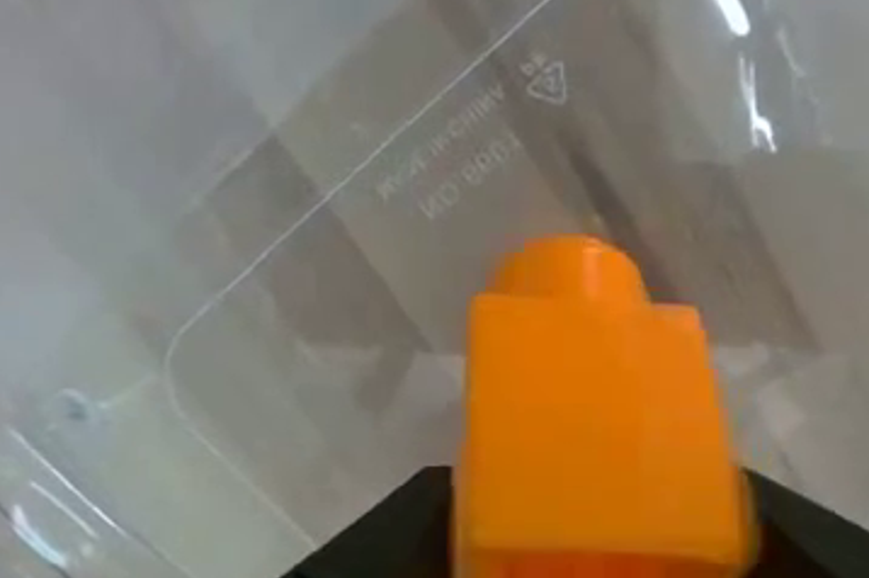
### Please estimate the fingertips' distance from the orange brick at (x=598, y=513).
0.025 m

